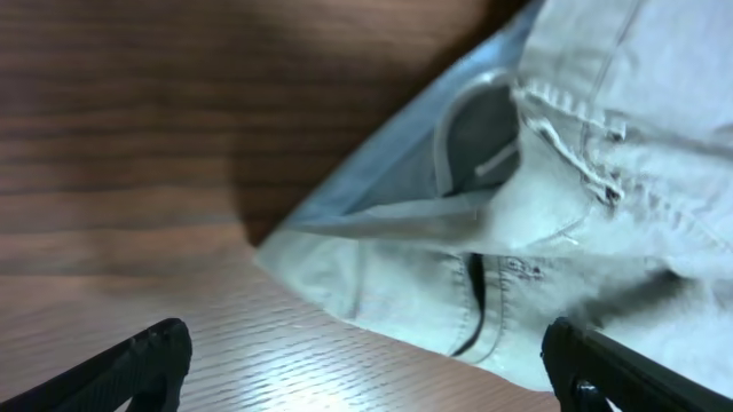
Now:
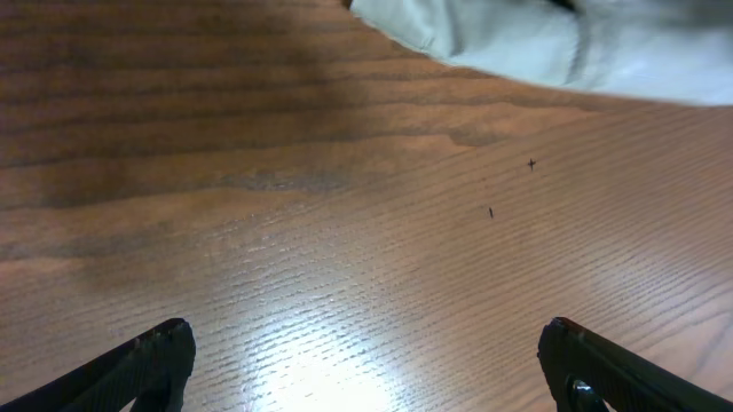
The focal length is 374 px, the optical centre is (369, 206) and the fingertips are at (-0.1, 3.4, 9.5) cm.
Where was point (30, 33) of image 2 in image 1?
[127, 77]
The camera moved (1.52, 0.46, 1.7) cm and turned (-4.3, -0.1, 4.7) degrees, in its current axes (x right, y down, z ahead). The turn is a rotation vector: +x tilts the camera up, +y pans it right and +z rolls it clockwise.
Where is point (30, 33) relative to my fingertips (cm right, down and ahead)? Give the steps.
Same point in image 1: (127, 77)
Lens distortion: small
Corrected for the turn = (127, 77) rotated by (4.3, 0.1, -4.7) degrees = (110, 66)
Shift in x = 110 - 30 = 80 px
Pixels from centre = 110 - 369 = -259 px
Depth = (focal length * move right - pixels from centre * move ahead) / shift = (374 * 1.52 - (-259) * 1.7) / 80 = (568.48 - (-440.3)) / 80 = 1008.78 / 80 = 12.6 cm
Right of the camera ≈ -11.6 cm
Down from the camera ≈ -5.9 cm
Offset = (right, down, depth) - fingertips = (-11.6, -5.9, 12.6) - (-0.1, 3.4, 9.5) = (-11.5, -9.3, 3.1) cm
Between the fingers? no
